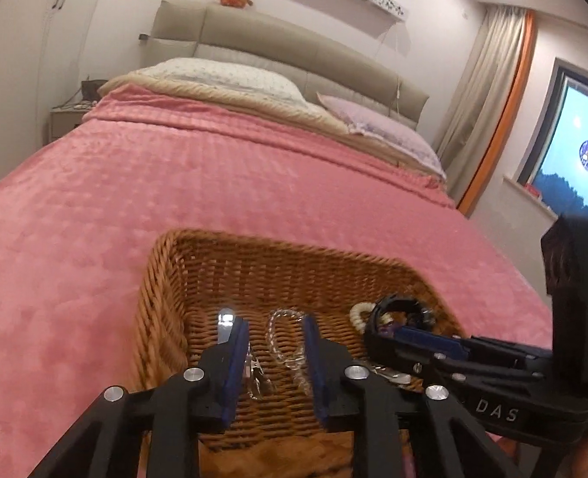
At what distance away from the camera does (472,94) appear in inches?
63.47

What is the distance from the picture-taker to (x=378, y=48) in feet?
4.97

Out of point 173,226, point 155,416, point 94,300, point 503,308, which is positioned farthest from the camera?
point 503,308

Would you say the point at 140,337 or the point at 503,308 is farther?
the point at 503,308

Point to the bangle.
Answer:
(401, 307)

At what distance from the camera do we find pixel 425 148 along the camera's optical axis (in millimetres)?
1310

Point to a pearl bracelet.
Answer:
[357, 317]

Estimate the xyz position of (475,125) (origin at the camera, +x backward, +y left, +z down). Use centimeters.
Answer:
(-165.9, -148.3, -94.9)

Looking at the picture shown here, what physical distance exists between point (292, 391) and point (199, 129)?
74.6cm

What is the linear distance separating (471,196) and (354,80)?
1217 millimetres

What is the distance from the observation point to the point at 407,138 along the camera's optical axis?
4.067 feet

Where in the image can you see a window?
(581, 157)

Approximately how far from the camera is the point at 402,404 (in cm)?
6.2

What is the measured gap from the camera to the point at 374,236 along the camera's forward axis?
486mm

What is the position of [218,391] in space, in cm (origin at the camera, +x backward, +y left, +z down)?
(-6.7, 2.2, 4.5)

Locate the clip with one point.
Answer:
(228, 322)

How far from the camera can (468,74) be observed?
1635 millimetres

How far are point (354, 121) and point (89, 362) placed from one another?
3.965 feet

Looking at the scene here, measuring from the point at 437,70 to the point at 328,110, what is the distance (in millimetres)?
1361

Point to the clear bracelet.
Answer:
[286, 339]

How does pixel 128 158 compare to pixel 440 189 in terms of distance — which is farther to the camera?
pixel 440 189

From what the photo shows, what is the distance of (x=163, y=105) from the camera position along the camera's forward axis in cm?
74.7
